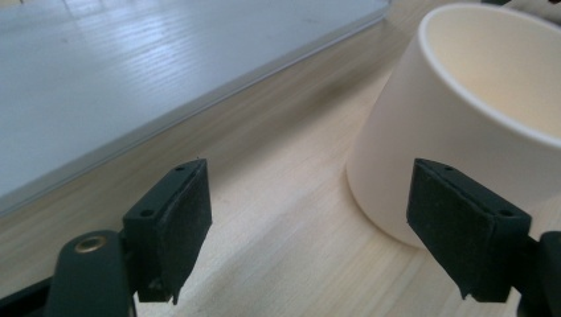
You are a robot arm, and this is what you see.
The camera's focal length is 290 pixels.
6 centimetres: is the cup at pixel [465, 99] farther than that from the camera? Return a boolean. true
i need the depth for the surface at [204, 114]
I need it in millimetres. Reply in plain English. The camera sees the surface at [204, 114] at a depth of 188 millimetres.
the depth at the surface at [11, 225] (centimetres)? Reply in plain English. The distance from the camera to the surface at [11, 225] is 13.3 centimetres.
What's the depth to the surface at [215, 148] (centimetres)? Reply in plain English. The surface at [215, 148] has a depth from the camera of 17.4 centimetres.
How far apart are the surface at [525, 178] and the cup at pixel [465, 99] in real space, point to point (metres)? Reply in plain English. The distance of the surface at [525, 178] from the cup at pixel [465, 99] is about 0.033 metres.
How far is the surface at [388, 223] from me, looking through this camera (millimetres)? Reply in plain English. From the viewpoint of this photo, the surface at [388, 223] is 146 millimetres away.
